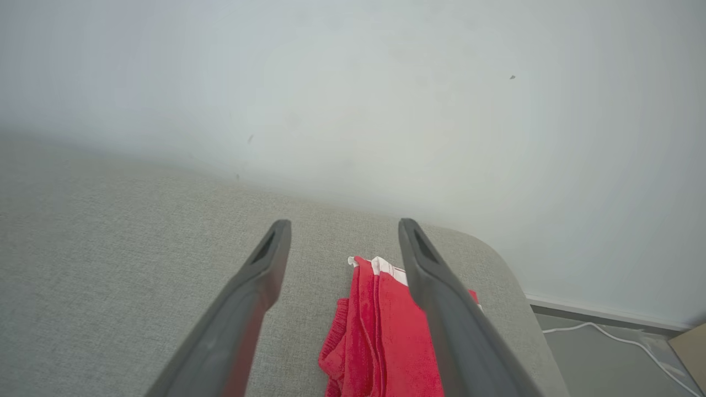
Would you say the spot at pixel <337, 337> or the spot at pixel <168, 243> is farther from the camera?
The spot at pixel <168, 243>

Quick one: how much further out is the spot at pixel <269, 147> than the spot at pixel <303, 309>?
22.5cm

Would you say the spot at pixel <519, 19> lies more than 75cm from where the camera is?
No

Estimate how far from the lens the spot at pixel <632, 94> is.
36.8cm

Estimate how far from the lens the spot at pixel <438, 205> is.
52.5cm

